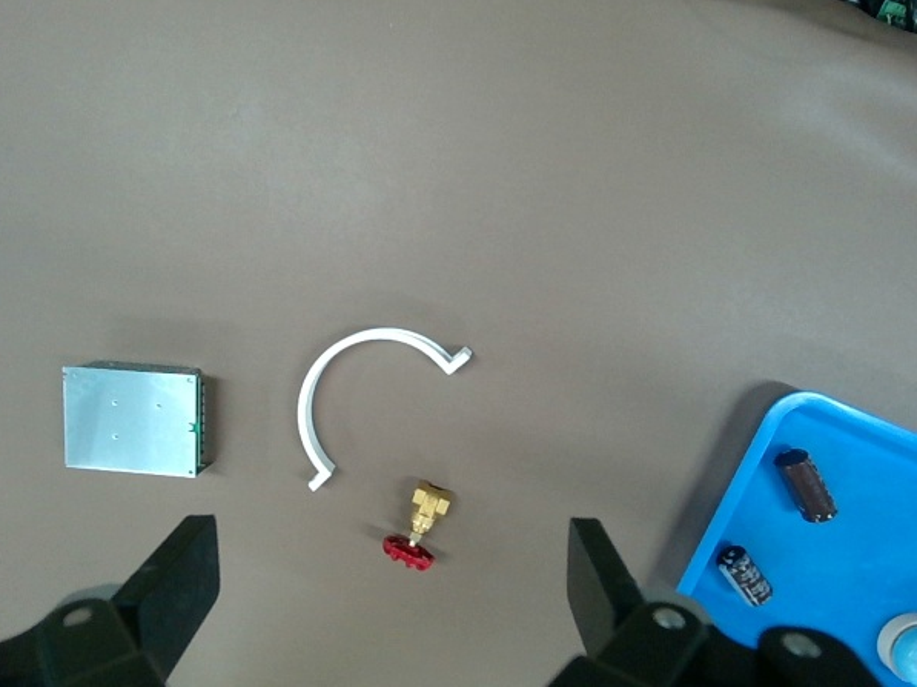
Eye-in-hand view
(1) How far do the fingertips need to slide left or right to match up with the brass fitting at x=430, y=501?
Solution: right: 1.0 cm
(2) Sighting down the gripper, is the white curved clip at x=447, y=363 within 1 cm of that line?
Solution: no
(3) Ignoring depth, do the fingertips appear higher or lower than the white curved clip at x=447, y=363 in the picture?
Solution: lower
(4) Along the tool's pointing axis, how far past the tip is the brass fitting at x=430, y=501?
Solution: 38.0 cm
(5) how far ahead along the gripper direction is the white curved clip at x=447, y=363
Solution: 38.1 cm
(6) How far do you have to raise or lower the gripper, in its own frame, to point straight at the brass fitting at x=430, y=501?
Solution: down: 13.7 cm
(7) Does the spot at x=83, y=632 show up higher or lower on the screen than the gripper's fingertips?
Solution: lower
